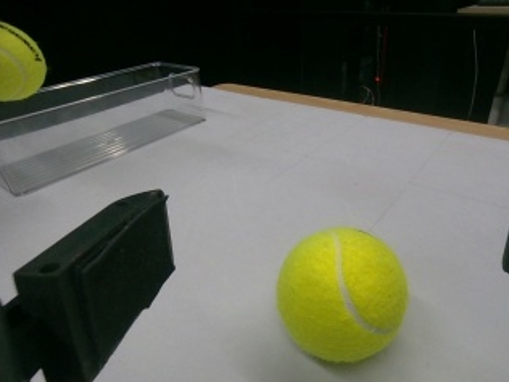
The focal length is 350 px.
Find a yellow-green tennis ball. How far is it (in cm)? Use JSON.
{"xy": [7, 81], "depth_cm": 29.2}
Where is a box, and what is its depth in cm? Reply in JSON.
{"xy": [49, 134], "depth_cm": 34.5}
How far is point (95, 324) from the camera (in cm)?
6.1
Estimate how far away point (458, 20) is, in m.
0.899
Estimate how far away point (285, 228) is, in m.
0.282
